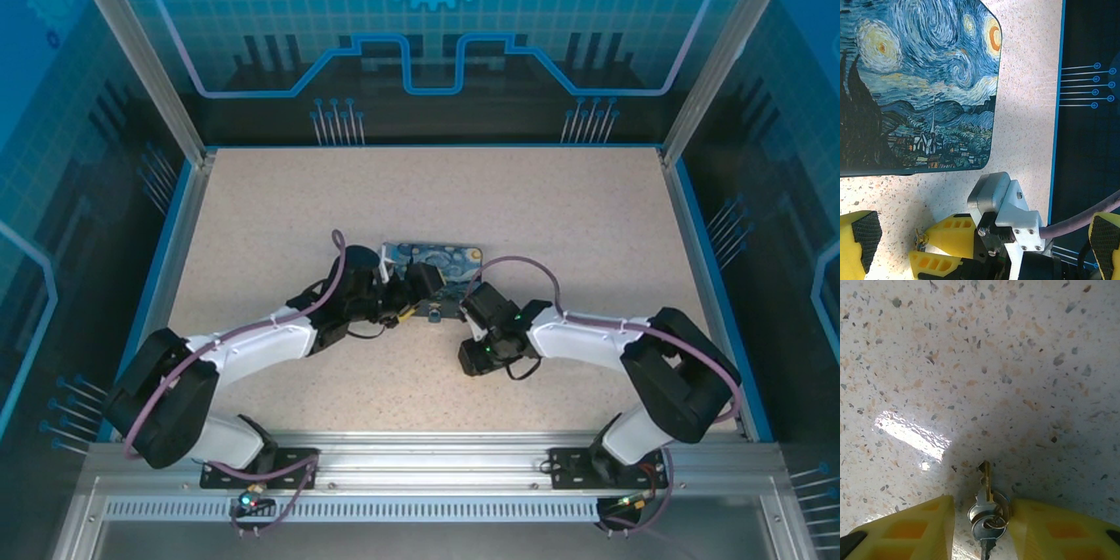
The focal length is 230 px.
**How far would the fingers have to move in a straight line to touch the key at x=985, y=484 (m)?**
0.011m

